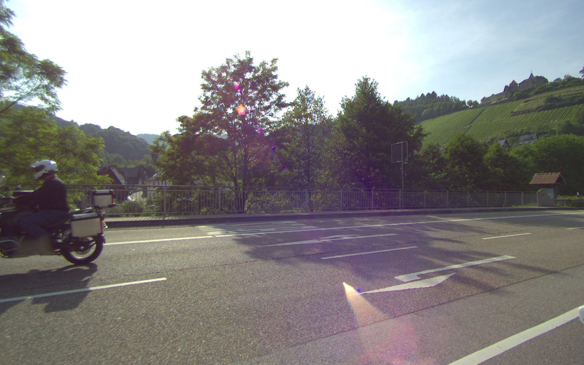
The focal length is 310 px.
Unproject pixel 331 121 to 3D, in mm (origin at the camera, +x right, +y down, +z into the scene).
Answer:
(3641, -5447, 28506)

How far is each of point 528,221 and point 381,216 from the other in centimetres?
618

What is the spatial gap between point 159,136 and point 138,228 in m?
14.3

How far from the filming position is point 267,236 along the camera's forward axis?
8.48 metres

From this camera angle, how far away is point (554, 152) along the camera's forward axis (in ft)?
249

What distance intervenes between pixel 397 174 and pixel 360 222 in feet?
44.2

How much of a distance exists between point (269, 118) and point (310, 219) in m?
14.1

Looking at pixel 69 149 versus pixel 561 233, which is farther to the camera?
pixel 69 149

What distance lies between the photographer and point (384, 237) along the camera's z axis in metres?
8.81

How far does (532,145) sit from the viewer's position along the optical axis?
3055 inches

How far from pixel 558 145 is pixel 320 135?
274 feet

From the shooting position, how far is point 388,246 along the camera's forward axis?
295 inches

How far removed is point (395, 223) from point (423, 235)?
260 centimetres

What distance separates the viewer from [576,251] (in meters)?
7.34

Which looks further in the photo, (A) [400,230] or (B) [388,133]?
(B) [388,133]

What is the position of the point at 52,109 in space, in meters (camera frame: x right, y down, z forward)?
(-12.55, -3.65, 16.31)

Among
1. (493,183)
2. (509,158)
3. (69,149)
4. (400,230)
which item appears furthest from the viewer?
(509,158)

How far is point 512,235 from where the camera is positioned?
9.54 m

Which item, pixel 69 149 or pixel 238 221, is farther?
pixel 69 149

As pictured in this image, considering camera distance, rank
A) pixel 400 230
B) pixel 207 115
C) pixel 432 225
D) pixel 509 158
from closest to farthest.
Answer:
pixel 400 230 → pixel 432 225 → pixel 207 115 → pixel 509 158

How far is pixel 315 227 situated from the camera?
34.0 ft

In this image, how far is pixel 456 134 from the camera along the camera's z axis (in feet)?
164

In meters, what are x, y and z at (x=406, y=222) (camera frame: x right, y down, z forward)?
(4.64, 1.54, 12.43)
